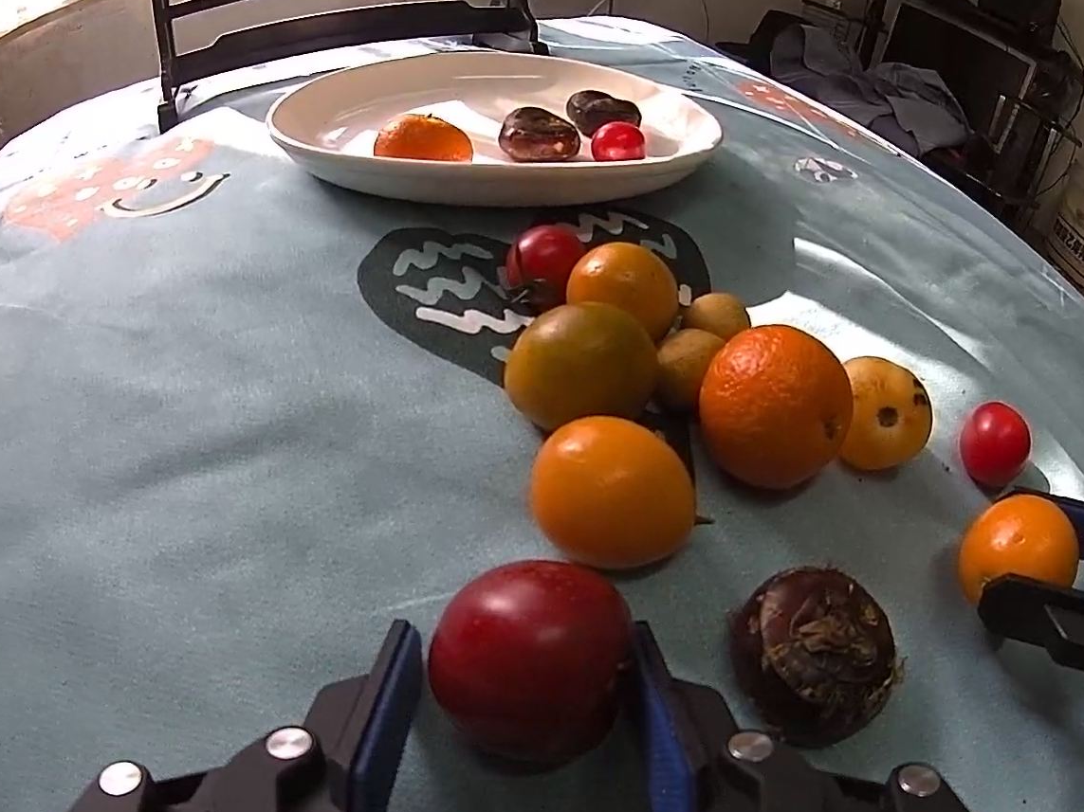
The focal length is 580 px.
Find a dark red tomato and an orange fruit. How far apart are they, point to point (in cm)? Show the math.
Dark red tomato: pixel (528, 663), depth ≈ 9.5 cm
Orange fruit: pixel (1019, 547), depth ≈ 11.0 cm
Offset in the image plane ≈ 13.0 cm
Depth offset = 11.0 - 9.5 = 1.5 cm
Total distance = √(offset in the image plane² + depth offset²) = √(13.0² + 1.5²) = 13.1 cm
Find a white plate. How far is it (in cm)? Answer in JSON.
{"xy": [500, 185], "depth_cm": 20.9}
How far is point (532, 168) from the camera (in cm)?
20.2
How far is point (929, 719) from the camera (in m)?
0.117
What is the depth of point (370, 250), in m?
0.219
